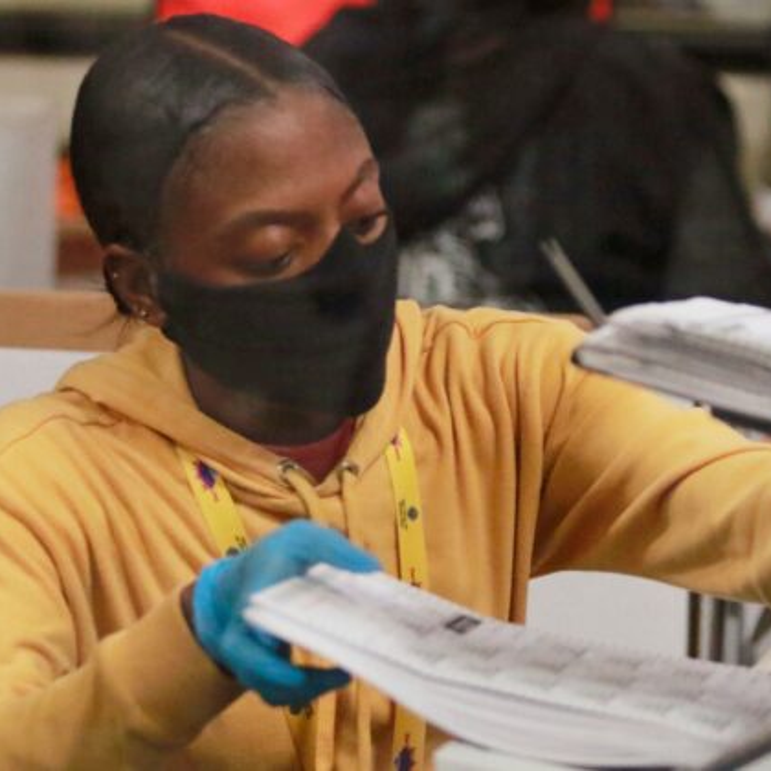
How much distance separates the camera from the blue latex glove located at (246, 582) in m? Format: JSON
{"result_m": 1.77}
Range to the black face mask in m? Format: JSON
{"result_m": 1.97}
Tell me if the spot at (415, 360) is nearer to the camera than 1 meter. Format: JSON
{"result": false}
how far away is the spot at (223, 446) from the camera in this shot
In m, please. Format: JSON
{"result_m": 2.02}
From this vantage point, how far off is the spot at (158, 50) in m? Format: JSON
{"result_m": 2.00}
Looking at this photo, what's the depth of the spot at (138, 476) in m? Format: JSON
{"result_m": 2.01}
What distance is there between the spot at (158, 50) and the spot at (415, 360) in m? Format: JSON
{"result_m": 0.27}
